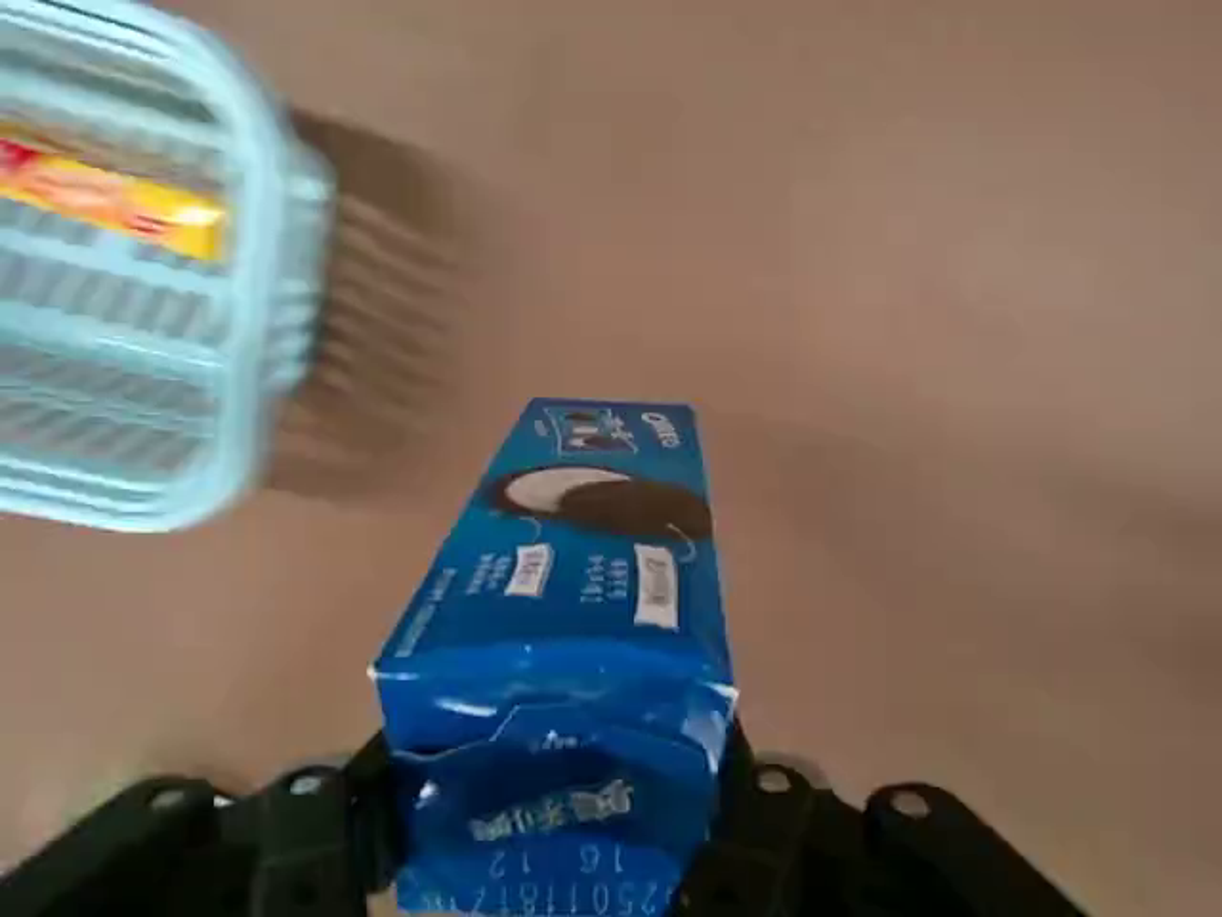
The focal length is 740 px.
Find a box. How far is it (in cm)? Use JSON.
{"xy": [558, 696], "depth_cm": 10.8}
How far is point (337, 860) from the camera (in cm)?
8.2
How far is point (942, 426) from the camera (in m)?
0.56
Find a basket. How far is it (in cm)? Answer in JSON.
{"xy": [149, 362], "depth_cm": 49.9}
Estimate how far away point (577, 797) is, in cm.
11.2
